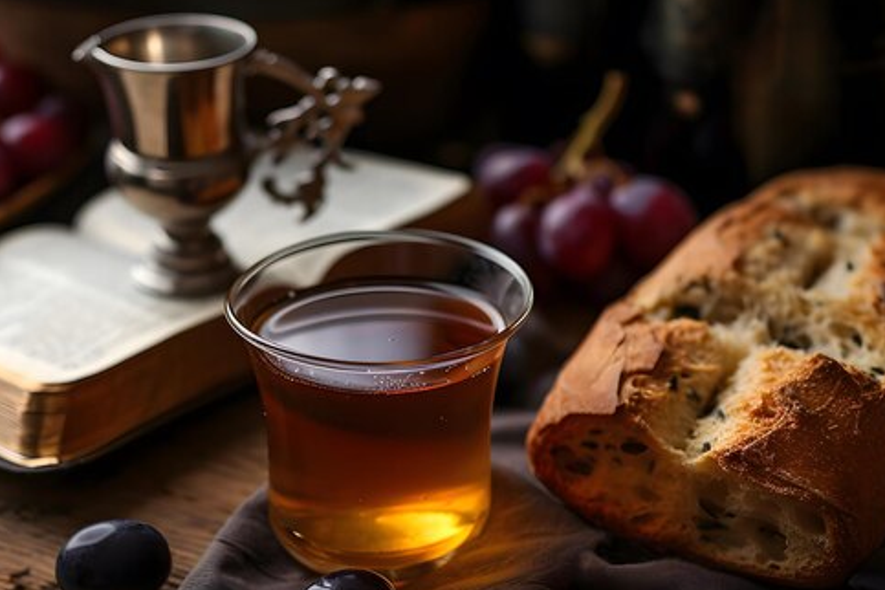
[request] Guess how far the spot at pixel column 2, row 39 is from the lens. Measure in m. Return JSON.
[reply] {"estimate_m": 0.719}
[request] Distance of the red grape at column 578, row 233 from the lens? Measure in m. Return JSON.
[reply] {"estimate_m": 0.608}
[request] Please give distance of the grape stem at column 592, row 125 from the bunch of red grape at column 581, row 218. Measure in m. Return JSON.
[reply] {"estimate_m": 0.056}
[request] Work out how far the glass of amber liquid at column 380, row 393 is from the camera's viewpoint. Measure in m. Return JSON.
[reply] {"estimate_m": 0.483}
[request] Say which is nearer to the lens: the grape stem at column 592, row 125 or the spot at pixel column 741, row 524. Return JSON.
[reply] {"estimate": "spot at pixel column 741, row 524"}
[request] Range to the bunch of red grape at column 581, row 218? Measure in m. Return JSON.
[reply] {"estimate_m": 0.610}
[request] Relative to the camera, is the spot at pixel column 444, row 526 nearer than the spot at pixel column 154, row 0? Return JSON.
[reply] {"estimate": true}
